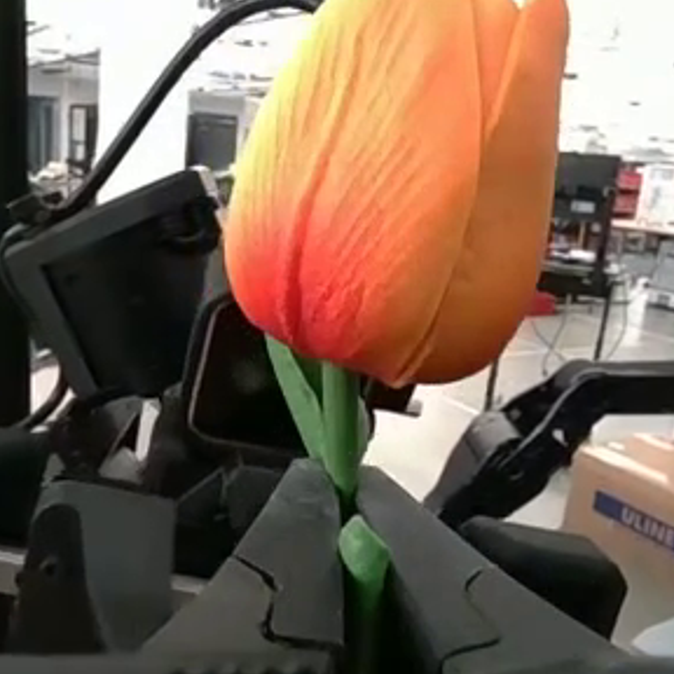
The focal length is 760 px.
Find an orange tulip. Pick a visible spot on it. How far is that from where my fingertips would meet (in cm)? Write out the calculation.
Where the fingertips would meet: pixel (349, 506), depth ~ 11.0 cm
Orange tulip: pixel (403, 169), depth ~ 8.2 cm
Ahead = object depth - fingertip depth = 8.2 - 11.0 = -2.8 cm
Right of the fingertips ~ 0.3 cm
Down from the fingertips ~ -4.1 cm
Total distance = sqrt(ahead**2 + right**2 + down**2) = sqrt((-2.8)**2 + 0.3**2 + (-4.1)**2) = 5.0 cm
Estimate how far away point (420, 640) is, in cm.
6.5
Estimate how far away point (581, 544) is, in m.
0.202
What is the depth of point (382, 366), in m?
0.089
